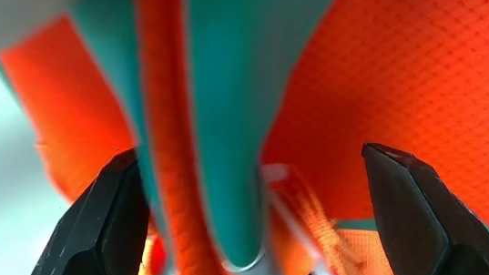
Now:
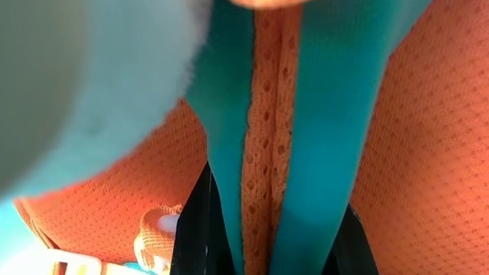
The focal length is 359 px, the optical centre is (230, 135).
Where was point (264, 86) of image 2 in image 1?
moved
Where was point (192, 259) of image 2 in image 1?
moved
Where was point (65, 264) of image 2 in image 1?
out of view
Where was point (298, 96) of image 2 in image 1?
moved
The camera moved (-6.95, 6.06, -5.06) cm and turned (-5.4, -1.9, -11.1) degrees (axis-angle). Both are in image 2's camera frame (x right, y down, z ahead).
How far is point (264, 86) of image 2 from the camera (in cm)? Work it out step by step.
In image 1: it moved, so can't triangulate
Depth by eye: about 6.3 cm
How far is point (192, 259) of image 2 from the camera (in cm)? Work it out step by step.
In image 1: it moved, so can't triangulate
Depth by eye: about 7.7 cm
